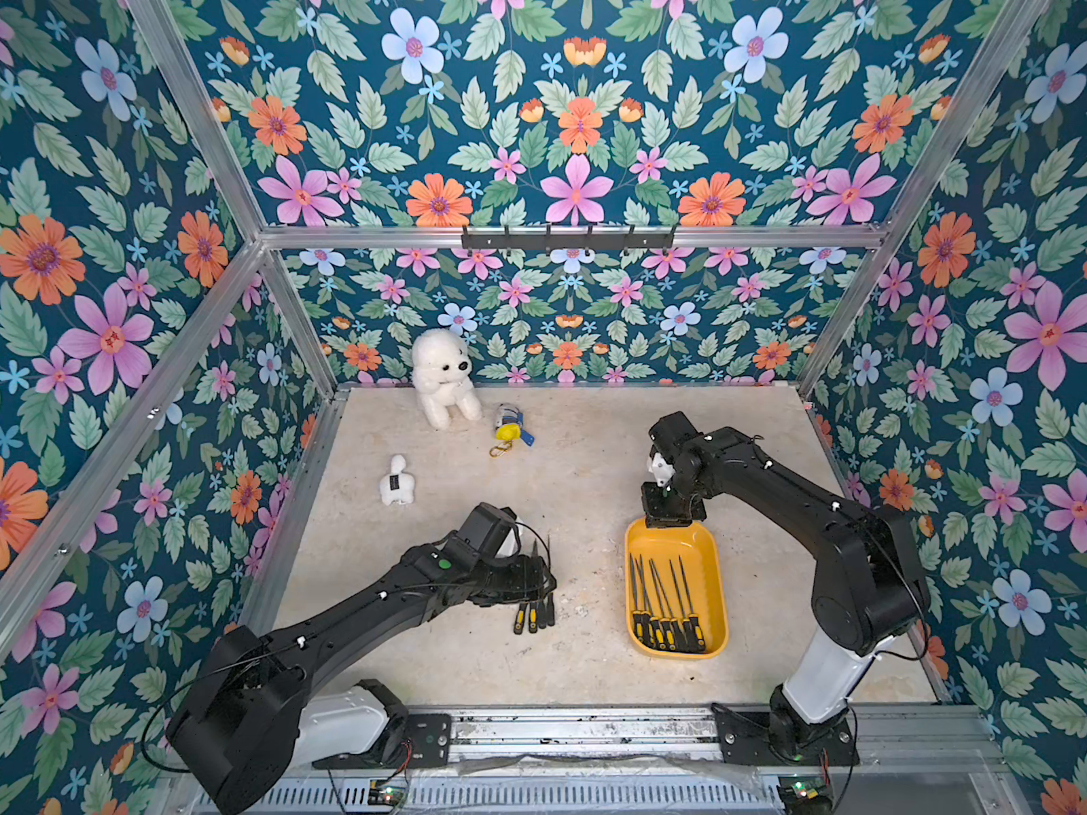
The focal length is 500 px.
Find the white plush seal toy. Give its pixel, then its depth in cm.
(441, 365), 103.1 cm
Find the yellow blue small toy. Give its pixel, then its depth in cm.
(507, 423), 109.6 cm
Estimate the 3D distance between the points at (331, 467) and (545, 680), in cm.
62.8
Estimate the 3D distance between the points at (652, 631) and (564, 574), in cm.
18.4
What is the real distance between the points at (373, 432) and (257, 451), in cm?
23.8
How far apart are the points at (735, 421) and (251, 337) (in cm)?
105.3
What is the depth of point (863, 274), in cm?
100.5
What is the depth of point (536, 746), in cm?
75.5
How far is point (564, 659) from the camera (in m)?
0.833
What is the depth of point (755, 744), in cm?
74.2
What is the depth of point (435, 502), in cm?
103.3
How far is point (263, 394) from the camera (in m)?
1.023
